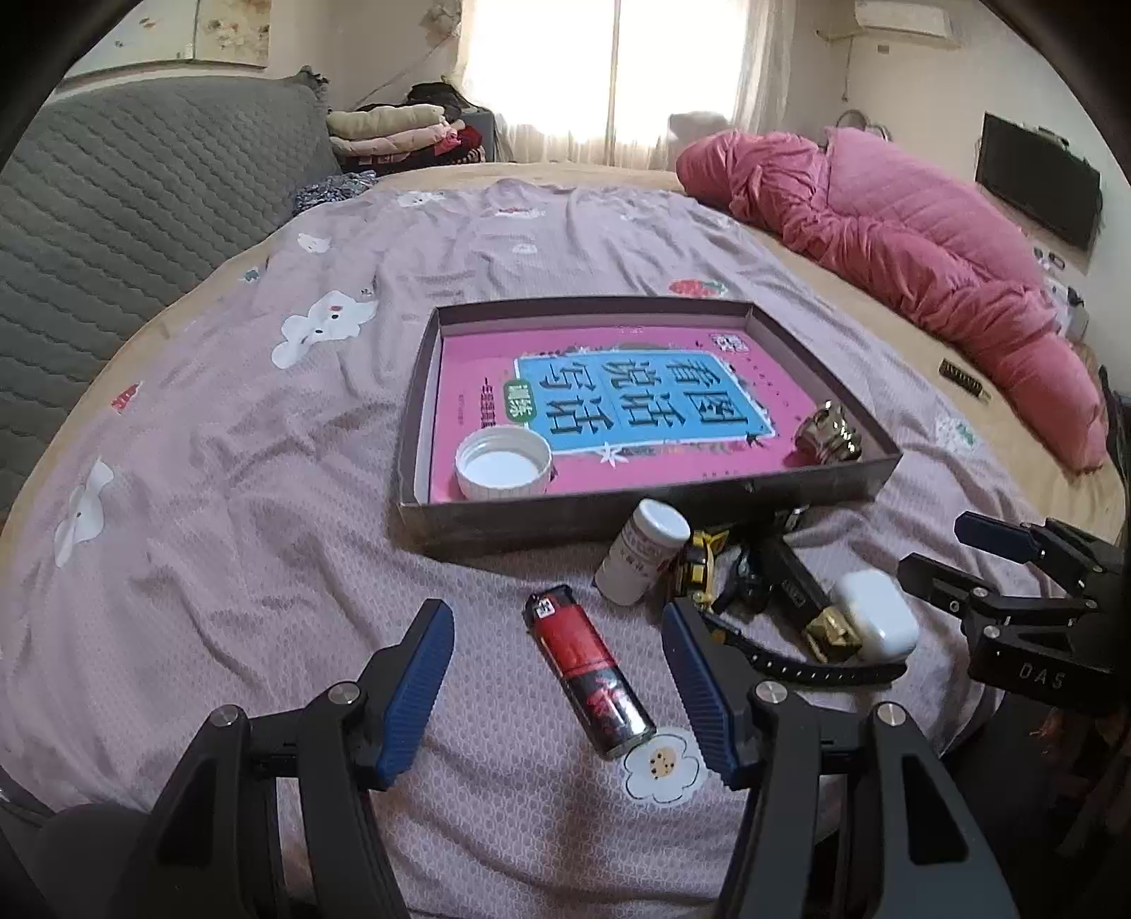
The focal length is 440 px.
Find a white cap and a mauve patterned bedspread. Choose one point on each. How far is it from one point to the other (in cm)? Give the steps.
White cap: at (504, 461), depth ≈ 22.9 cm
Mauve patterned bedspread: at (213, 547), depth ≈ 19.1 cm
Offset in the image plane ≈ 17.8 cm
Depth offset = 22.9 − 19.1 = 3.8 cm
Total distance = √(offset in the image plane² + depth offset²) = √(17.8² + 3.8²) = 18.2 cm
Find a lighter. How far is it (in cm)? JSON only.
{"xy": [614, 719], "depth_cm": 15.1}
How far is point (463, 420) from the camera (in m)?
0.269
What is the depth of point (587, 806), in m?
0.133
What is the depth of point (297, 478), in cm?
23.7
